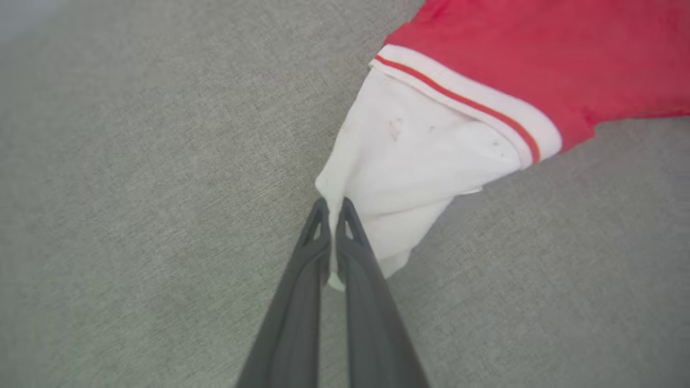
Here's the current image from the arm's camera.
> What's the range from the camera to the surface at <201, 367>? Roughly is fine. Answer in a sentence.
The surface at <201, 367> sits about 14 cm away.
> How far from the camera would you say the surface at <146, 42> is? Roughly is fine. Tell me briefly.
Around 18 cm.
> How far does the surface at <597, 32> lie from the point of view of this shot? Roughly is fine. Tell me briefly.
About 15 cm from the camera.
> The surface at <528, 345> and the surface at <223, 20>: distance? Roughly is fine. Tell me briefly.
Roughly 28 cm.
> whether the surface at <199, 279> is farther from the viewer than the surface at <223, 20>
No.
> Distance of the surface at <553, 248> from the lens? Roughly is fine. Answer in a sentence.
The camera is 15 cm from the surface at <553, 248>.
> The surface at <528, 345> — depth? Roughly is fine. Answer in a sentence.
The surface at <528, 345> sits about 15 cm away.
